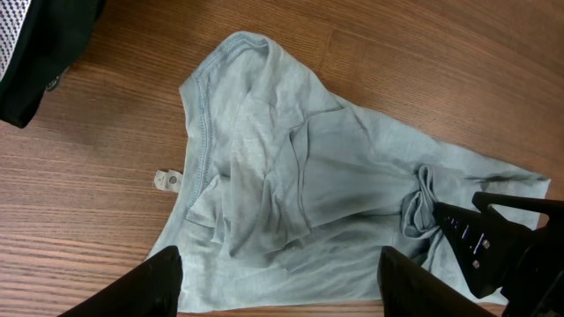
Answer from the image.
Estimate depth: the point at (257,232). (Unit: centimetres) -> 25.4 cm
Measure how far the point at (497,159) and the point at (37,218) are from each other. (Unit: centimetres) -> 47.2 cm
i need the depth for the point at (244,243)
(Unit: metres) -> 0.253 m
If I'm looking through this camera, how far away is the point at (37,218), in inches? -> 8.4 in
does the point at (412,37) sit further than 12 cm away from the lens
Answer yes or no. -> Yes
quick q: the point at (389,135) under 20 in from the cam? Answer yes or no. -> Yes
